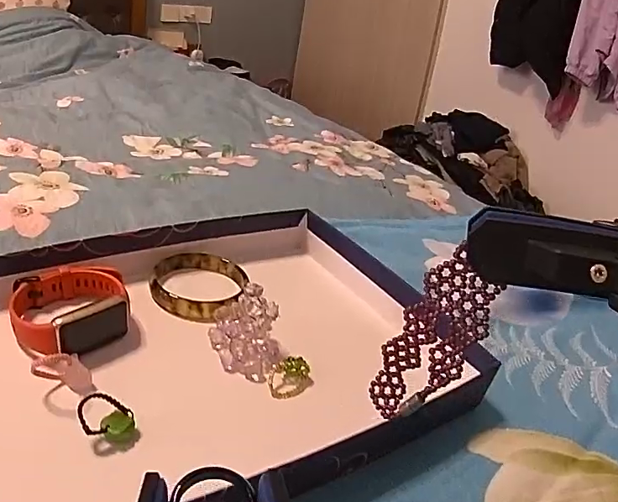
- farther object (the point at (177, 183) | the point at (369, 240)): point at (177, 183)
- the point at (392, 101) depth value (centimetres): 221.2
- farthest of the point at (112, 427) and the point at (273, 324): point at (273, 324)
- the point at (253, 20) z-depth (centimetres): 245.4
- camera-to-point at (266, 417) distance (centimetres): 23.4
